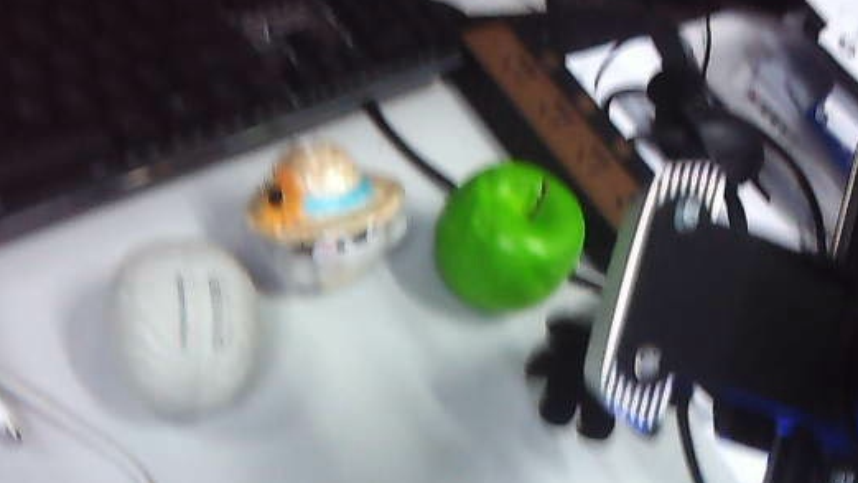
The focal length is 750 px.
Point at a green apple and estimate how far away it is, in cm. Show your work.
Pixel: (509, 233)
Endpoints: (454, 291), (561, 184)
Span in pixels = √((561 - 454)² + (291 - 184)²) = 151 px
Physical span ≈ 8.2 cm
Distance from the camera = focal length × physical span / span in pixels = 750 × 8.2 / 151 = 40.7 cm
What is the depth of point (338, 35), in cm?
42.9
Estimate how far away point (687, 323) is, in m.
0.21
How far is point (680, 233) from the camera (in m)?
0.21
